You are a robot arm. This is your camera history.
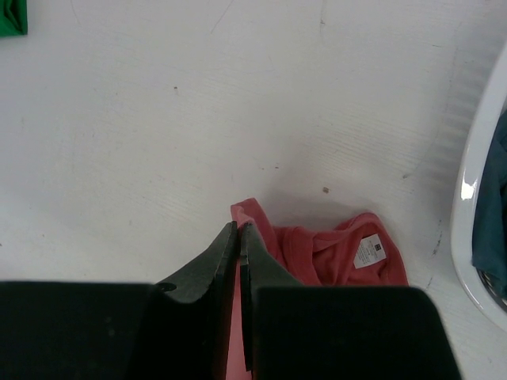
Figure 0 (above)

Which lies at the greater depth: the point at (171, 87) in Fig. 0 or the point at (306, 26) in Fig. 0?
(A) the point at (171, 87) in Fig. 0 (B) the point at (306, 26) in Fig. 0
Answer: (A) the point at (171, 87) in Fig. 0
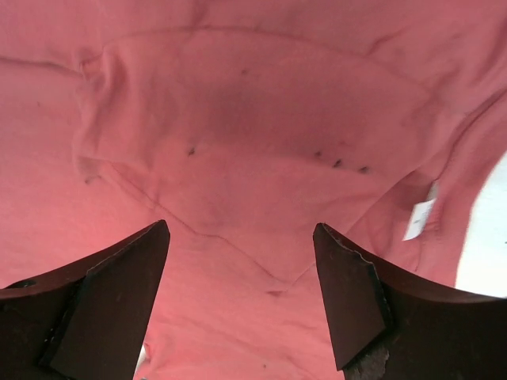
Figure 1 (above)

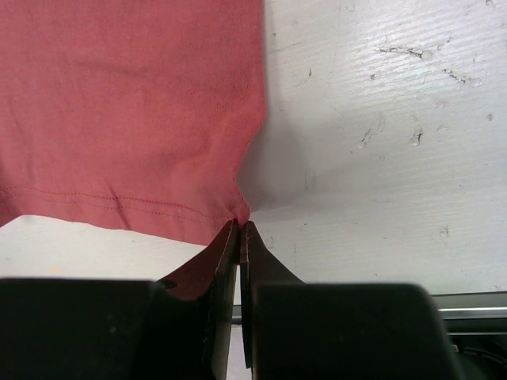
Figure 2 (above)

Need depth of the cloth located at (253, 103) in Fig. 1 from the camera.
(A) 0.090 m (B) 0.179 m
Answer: (B) 0.179 m
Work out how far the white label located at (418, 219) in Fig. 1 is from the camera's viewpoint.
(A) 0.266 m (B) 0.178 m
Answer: (B) 0.178 m
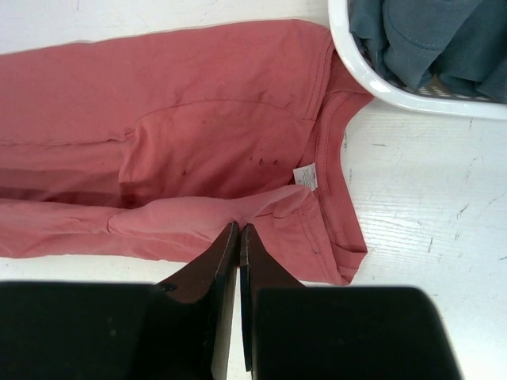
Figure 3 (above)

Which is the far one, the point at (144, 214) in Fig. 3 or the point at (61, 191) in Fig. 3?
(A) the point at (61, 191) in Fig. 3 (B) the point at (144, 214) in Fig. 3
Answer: (A) the point at (61, 191) in Fig. 3
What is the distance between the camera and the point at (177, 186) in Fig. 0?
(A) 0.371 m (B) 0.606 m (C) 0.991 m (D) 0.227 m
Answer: (A) 0.371 m
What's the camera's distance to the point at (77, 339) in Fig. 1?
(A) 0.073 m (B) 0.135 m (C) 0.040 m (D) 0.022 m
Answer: (A) 0.073 m
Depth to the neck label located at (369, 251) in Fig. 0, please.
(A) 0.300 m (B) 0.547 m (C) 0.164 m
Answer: (A) 0.300 m
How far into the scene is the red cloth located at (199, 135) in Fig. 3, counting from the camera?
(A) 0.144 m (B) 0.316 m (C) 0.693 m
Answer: (B) 0.316 m
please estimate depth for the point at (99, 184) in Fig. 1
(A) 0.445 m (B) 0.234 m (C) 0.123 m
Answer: (B) 0.234 m
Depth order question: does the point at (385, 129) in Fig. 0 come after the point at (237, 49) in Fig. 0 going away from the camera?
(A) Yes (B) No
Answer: (B) No
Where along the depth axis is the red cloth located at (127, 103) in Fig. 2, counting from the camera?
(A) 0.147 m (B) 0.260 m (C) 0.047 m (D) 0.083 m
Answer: (A) 0.147 m
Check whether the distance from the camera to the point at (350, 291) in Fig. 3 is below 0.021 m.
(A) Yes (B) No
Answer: (B) No
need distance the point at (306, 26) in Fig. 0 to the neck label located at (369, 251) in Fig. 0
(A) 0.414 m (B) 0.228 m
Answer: (B) 0.228 m
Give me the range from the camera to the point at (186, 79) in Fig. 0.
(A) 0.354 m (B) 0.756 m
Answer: (A) 0.354 m
